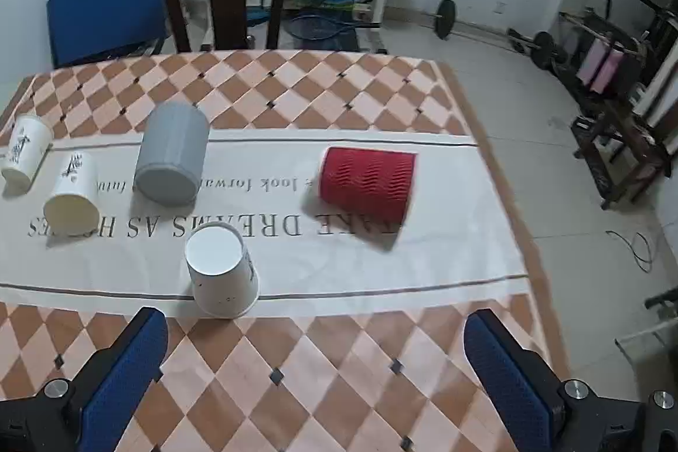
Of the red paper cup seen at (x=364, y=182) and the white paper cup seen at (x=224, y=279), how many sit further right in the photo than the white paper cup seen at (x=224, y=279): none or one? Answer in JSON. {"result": "one"}
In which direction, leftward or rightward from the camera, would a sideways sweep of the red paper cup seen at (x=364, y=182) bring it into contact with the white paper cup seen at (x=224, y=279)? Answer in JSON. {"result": "leftward"}
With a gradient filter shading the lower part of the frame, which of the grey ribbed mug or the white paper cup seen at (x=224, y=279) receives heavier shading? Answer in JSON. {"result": "the white paper cup"}
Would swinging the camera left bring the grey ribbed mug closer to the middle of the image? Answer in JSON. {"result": "yes"}
